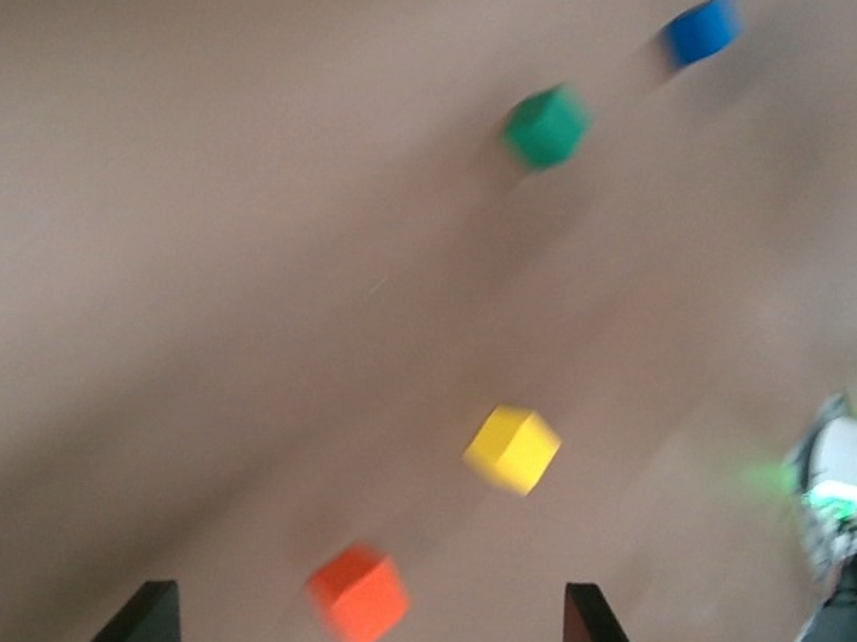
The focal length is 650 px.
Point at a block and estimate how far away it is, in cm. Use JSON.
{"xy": [514, 447], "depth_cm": 57.6}
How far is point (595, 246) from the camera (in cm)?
68.8
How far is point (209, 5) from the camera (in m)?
0.454
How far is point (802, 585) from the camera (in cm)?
97.1
